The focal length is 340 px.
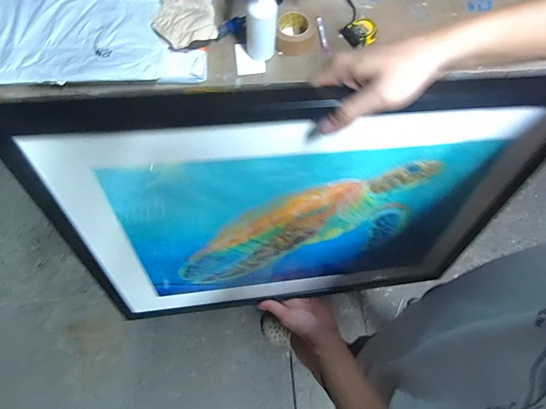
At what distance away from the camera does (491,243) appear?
147.4 centimetres

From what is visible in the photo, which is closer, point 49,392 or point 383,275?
point 383,275

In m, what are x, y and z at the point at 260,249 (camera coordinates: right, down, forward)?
(-0.017, 0.063, 0.488)

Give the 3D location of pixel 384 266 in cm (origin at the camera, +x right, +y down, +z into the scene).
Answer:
(19.6, 10.8, 60.6)

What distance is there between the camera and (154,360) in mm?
1378

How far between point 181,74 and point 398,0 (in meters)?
0.625

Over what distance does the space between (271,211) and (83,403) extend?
4.575ft

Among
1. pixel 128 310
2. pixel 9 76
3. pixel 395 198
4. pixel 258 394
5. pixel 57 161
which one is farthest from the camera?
pixel 258 394

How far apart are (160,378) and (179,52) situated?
3.967ft

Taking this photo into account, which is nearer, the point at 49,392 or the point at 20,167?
the point at 20,167

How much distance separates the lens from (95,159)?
1.031 ft

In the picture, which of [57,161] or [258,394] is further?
[258,394]

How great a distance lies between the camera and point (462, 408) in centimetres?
33.5

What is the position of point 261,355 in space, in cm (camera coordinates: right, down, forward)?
(-4.3, 58.1, 136.6)

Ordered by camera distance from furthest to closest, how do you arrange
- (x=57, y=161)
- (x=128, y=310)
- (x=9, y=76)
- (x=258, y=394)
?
(x=258, y=394), (x=9, y=76), (x=128, y=310), (x=57, y=161)

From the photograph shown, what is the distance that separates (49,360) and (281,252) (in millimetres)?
1367

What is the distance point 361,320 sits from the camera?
1.375 m

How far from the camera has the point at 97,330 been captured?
4.545 feet

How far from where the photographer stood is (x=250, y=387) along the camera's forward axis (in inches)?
53.33

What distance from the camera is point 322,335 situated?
0.579 m

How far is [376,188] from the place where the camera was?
42.0 cm

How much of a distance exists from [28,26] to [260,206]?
840mm

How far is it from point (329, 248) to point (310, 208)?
0.118 meters
